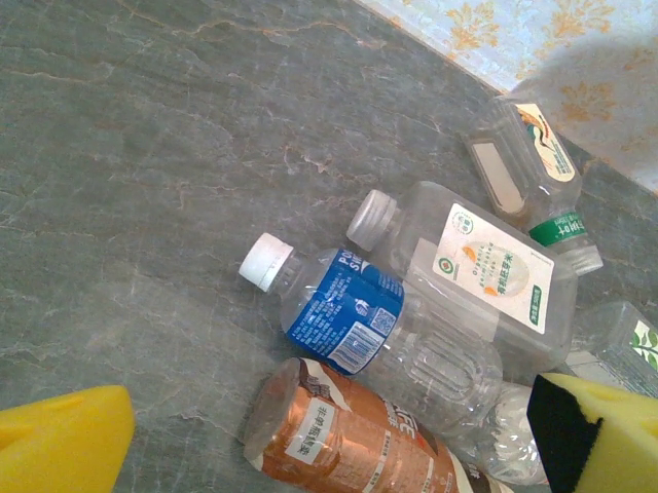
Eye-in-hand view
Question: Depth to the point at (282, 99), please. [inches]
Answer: Approximately 13.4 in.

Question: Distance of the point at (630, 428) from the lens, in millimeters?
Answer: Approximately 63 mm.

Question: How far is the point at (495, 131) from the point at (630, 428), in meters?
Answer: Approximately 0.330 m.

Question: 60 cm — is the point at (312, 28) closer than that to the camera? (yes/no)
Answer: Yes.

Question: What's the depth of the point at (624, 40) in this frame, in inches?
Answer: Approximately 14.4 in.

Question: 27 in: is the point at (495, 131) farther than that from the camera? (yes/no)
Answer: No.

